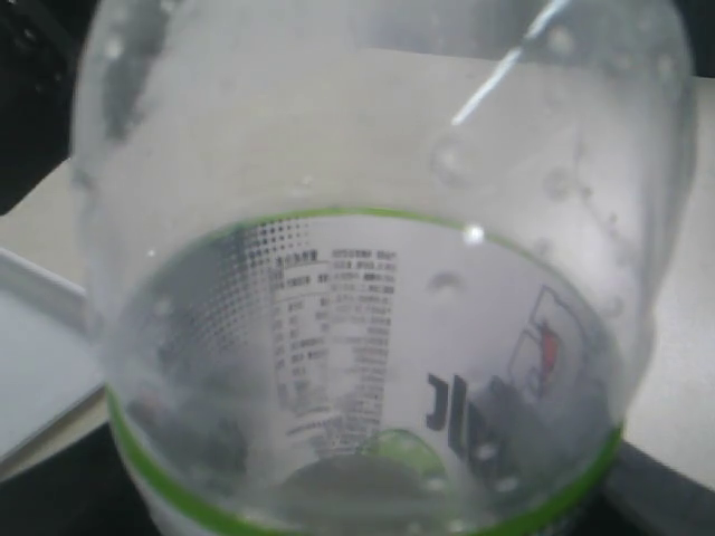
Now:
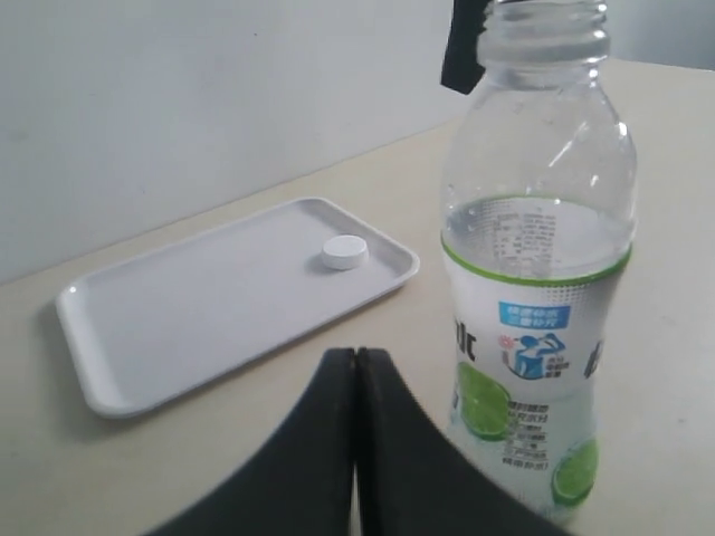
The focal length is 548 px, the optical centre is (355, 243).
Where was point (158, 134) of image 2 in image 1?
out of view
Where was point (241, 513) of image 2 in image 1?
on the gripper
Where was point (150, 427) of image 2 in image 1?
out of view
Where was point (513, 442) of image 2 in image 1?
out of view
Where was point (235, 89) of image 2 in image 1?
out of view
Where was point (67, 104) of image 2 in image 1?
out of view
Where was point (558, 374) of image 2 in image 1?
out of view
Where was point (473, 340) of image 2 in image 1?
out of view
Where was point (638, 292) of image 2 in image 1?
[447, 318]
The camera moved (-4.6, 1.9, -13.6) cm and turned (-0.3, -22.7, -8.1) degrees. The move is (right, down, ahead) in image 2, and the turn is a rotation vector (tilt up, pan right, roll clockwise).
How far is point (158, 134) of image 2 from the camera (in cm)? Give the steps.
In image 1: out of view, so can't triangulate
Depth by eye ≈ 53.4 cm
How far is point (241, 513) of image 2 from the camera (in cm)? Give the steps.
In image 1: it moves with the camera, so can't triangulate
Depth by eye ≈ 6.2 cm
